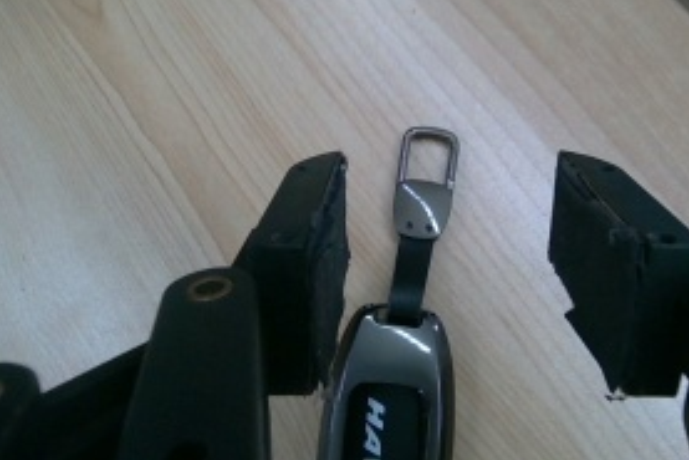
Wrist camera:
What is the camera-frame offset (left/right, up/down, forward/back) of the silver metal clasp @ (421, 195) relative to the dark metal carabiner key fob @ (389, 406)?
Answer: Right by 11 millimetres, then up by 63 millimetres, then forward by 27 millimetres.
is the silver metal clasp too wide for a gripper opening of 40 millimetres?
Answer: No.
